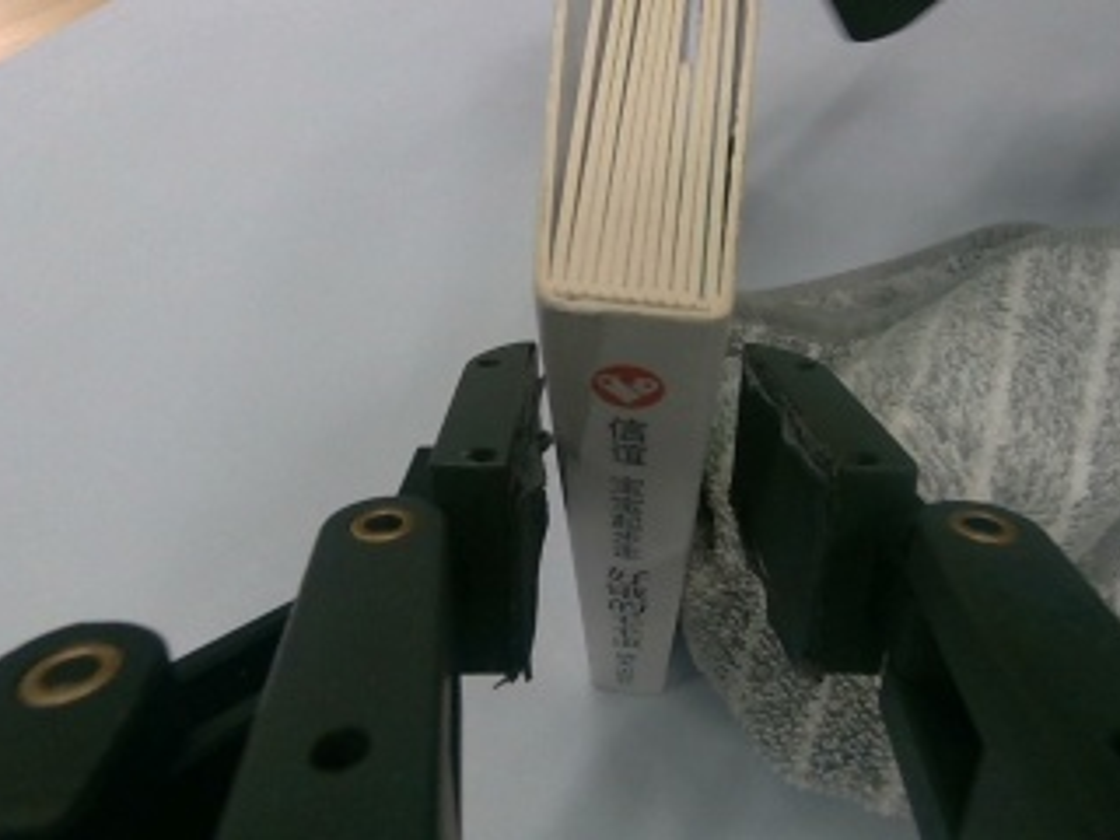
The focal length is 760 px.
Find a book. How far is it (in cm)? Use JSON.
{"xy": [649, 57], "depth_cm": 7.3}
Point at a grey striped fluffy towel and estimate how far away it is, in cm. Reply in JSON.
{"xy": [1030, 344], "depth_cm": 13.0}
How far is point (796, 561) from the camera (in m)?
0.087
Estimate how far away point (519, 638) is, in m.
0.086
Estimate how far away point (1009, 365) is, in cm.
12.8
